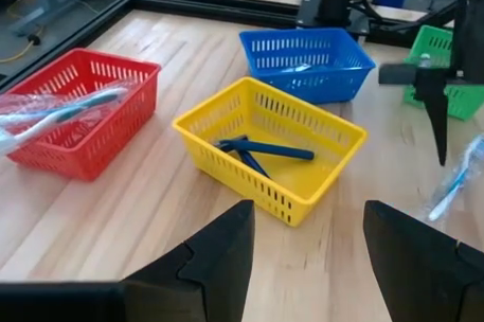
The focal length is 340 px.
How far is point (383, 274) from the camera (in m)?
0.091
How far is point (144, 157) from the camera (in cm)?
35.8
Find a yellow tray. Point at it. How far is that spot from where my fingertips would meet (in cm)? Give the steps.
Where the fingertips would meet: pixel (312, 218), depth ≈ 11.0 cm
Yellow tray: pixel (250, 109), depth ≈ 39.2 cm
Ahead = object depth - fingertip depth = 39.2 - 11.0 = 28.2 cm
Right of the fingertips ≈ -4.4 cm
Down from the fingertips ≈ -7.5 cm
Straight-line distance = sqrt(ahead^2 + right^2 + down^2) = sqrt(28.2^2 + (-4.4)^2 + (-7.5)^2) = 29.5 cm
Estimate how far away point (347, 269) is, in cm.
28.4
